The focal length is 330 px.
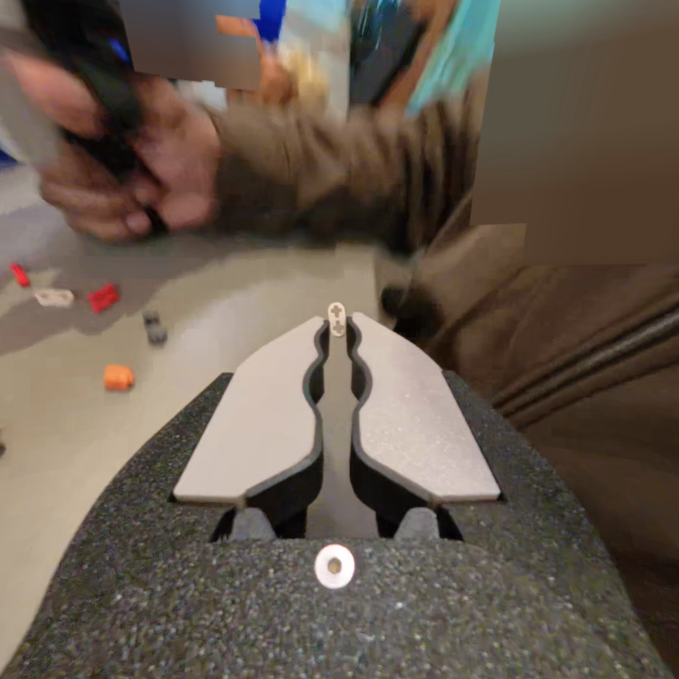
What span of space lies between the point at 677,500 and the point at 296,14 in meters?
2.18

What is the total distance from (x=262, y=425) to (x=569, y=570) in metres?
0.06

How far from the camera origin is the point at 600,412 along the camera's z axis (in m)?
0.13

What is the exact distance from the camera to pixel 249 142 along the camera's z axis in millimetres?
219

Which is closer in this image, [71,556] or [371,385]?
[71,556]

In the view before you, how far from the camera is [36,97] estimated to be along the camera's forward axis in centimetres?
11.6

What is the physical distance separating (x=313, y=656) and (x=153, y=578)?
0.03m

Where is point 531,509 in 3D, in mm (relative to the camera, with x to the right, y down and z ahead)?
(36, 32, 61)

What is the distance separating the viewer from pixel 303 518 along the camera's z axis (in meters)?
0.16

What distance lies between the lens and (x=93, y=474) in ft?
0.45

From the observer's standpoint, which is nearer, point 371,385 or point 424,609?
point 424,609

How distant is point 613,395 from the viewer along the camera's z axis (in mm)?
123

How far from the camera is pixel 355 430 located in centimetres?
7.7

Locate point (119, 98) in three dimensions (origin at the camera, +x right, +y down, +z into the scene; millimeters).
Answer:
(-91, -99, 135)

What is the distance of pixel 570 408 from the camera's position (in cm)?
13.5

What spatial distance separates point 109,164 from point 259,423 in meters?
0.15

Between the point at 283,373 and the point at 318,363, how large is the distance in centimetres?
1.1

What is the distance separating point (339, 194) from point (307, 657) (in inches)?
11.53

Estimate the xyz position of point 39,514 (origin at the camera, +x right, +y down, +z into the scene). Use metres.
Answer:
(-0.114, 0.067, 0.123)

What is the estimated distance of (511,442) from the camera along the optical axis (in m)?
0.07

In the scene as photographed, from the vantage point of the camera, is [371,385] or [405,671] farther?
[371,385]
